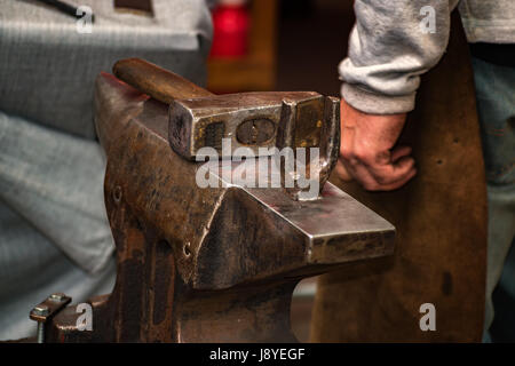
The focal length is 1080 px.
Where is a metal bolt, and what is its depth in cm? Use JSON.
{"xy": [41, 323], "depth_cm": 118.4}
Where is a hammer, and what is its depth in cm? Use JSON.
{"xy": [237, 116], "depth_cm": 98.8}
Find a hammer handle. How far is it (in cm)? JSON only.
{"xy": [157, 80], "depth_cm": 113.1}
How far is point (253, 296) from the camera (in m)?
1.060
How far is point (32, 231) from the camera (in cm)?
136.3
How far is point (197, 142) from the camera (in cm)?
98.5
